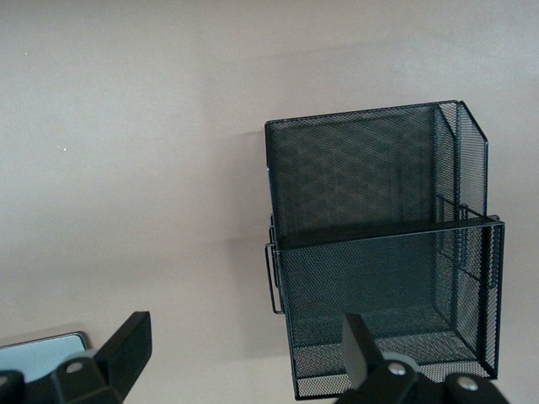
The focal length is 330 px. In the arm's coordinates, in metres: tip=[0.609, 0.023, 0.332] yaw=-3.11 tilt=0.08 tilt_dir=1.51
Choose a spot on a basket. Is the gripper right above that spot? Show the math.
Basket: at (384, 236)
Spot straight below the gripper: (263, 200)
Offset right in the picture ≈ 0.131 m
Offset up in the picture ≈ -0.010 m
Picture right, in the arm's axes = (cos(yaw), sin(yaw)) = (cos(-3.11), sin(-3.11)) = (-1.000, -0.032)
Picture up, in the arm's axes = (-sin(yaw), cos(yaw)) = (0.032, -1.000)
Move = offset right * picture right + offset up * picture up = 0.131 * (-1.000, -0.032) + (-0.010) * (0.032, -1.000) = (-0.131, 0.006) m
New position = tip + move = (0.609, 0.023) + (-0.131, 0.006) = (0.478, 0.029) m
Length of the move = sqrt((-0.131)^2 + 0.006^2) = 0.131 m
Lined up (within 0.02 m)? 0.131 >= 0.02, so no
